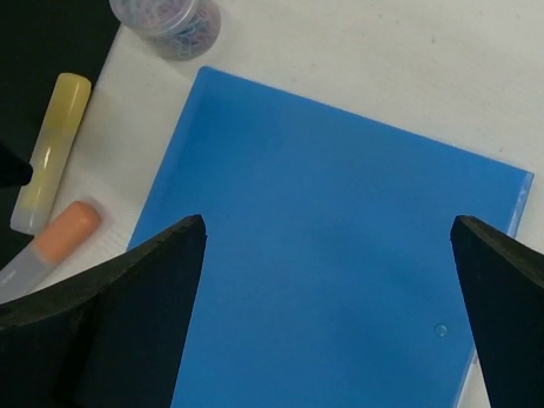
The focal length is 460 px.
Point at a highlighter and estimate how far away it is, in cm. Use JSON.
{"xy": [73, 226], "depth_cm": 31.8}
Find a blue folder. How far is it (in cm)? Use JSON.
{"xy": [329, 326], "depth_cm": 30.0}
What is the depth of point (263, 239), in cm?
31.6
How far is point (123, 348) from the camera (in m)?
0.092
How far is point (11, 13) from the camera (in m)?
0.366
